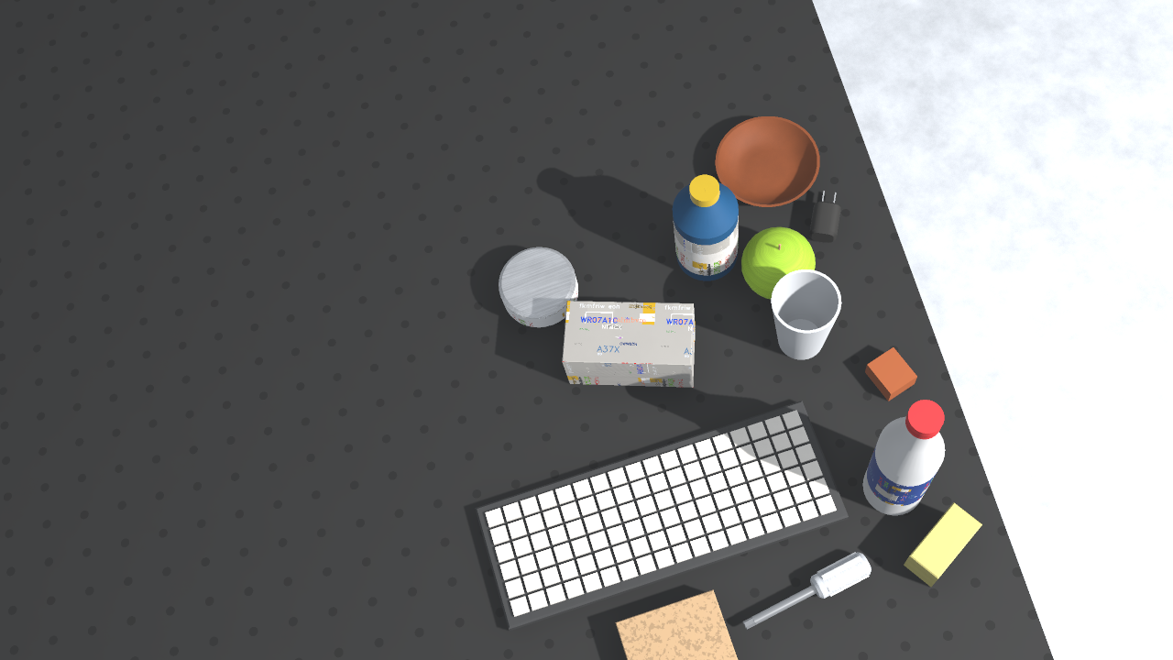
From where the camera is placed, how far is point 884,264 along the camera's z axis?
135.4 centimetres

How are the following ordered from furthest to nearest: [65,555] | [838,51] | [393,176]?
1. [838,51]
2. [393,176]
3. [65,555]

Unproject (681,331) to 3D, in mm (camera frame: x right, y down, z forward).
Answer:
(97, 1, 1274)

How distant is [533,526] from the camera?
126.9 cm

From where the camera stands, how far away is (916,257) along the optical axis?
83.17 inches

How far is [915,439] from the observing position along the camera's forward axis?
1067 mm

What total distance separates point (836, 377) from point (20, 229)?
38.31 inches

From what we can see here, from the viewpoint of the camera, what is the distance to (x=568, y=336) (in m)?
1.285

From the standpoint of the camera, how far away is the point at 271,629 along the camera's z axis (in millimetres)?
1276

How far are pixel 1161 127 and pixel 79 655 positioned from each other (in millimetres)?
1882

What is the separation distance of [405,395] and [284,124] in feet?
1.284

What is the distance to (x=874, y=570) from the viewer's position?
4.046 ft

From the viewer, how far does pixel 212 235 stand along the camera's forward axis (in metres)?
1.458

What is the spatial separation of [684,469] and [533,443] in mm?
164

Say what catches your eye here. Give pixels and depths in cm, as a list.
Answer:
- bowl (767, 161): 141.1 cm
- block (942, 544): 119.0 cm

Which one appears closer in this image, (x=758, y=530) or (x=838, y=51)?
(x=758, y=530)

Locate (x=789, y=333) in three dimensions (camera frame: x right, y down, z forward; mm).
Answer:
(203, 3, 1242)

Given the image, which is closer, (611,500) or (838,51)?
(611,500)
